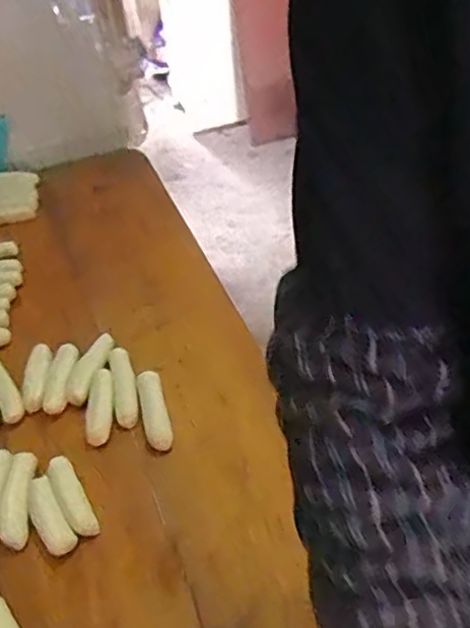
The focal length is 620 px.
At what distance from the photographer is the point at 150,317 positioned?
2.863 ft

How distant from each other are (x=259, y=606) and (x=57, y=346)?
1.391ft

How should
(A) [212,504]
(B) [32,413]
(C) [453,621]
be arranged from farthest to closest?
(B) [32,413], (A) [212,504], (C) [453,621]

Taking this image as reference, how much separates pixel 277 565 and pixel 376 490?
29.8 cm

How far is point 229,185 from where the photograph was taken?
253.7cm

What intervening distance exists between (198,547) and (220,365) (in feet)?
0.803

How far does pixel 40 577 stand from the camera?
0.584 m

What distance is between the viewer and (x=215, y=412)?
0.702 meters

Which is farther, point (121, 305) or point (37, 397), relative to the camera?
point (121, 305)

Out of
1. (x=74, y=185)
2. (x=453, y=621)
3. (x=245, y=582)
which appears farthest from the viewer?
(x=74, y=185)

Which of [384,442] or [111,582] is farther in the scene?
[111,582]

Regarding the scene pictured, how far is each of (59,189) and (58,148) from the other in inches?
6.28

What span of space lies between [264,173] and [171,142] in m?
0.498

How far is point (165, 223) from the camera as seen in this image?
3.543 ft

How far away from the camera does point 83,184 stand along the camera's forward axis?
114.9 cm

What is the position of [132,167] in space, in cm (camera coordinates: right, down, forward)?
(-18.4, -25.7, 119.8)

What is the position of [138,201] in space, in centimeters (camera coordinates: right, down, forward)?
(-16.3, -18.4, 111.6)

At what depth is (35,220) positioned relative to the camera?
110.1cm

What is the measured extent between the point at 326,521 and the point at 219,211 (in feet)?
6.976

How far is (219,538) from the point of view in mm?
601

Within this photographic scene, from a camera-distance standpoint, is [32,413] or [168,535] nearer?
[168,535]

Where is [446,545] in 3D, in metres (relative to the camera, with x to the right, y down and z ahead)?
(0.114, 0.125, 0.312)

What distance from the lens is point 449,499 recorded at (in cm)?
31.9
